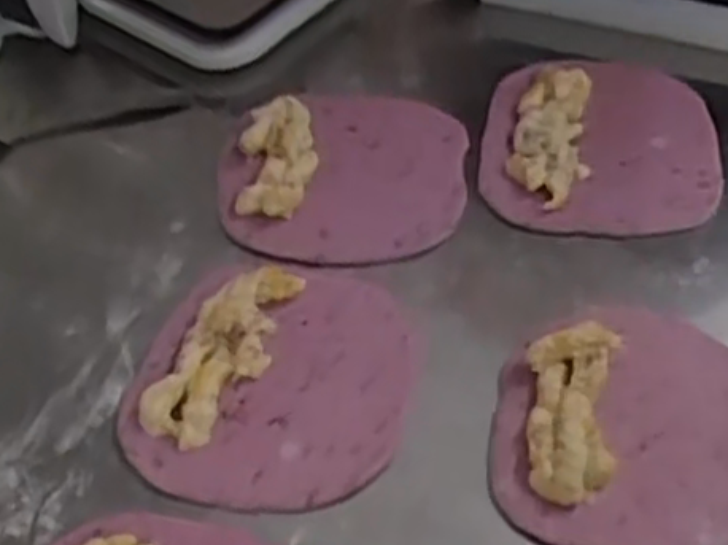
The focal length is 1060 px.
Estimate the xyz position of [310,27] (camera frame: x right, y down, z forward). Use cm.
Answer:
(-3.3, -15.3, 67.3)

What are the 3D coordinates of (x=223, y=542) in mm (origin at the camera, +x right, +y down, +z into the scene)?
(-62, 120, 469)

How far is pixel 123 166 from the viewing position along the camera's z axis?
2.507 feet

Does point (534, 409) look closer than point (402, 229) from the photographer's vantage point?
Yes

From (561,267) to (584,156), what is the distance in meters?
0.08

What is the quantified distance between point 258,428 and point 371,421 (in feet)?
0.18

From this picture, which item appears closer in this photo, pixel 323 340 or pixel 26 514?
pixel 26 514

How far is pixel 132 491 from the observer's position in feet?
1.60

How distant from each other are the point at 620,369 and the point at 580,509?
3.29 inches

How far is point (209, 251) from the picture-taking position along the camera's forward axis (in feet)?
1.90

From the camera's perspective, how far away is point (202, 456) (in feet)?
1.63

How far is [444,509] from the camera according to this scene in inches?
19.00

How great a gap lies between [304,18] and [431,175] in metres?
0.16

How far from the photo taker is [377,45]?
2.302 ft

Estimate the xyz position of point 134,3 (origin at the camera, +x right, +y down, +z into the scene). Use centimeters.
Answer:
(-14.2, -16.6, 67.2)

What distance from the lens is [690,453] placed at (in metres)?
0.48

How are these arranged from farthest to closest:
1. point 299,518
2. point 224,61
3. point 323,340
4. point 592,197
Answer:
1. point 224,61
2. point 592,197
3. point 323,340
4. point 299,518

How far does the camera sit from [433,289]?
55.9 cm

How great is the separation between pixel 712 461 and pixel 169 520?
24.6cm

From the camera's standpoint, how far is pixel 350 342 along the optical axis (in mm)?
536

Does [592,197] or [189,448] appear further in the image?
[592,197]

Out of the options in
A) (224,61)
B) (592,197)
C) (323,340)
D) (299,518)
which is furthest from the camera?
(224,61)

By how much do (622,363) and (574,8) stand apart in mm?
272
